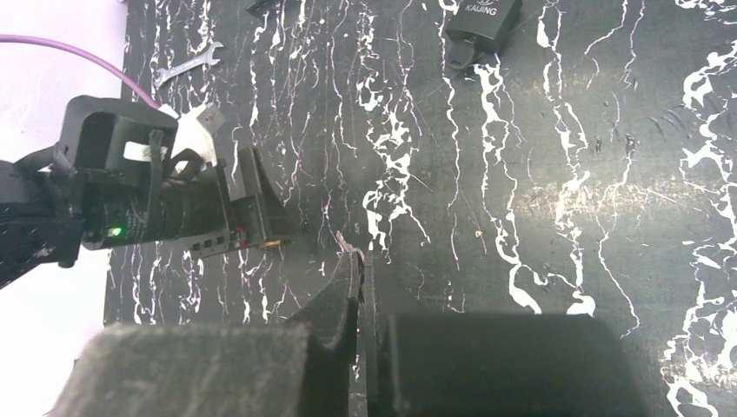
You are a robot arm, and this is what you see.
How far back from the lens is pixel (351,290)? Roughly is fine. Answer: 10 centimeters.
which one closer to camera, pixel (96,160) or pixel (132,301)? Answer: Pixel (96,160).
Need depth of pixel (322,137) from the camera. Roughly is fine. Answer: 46 centimeters.
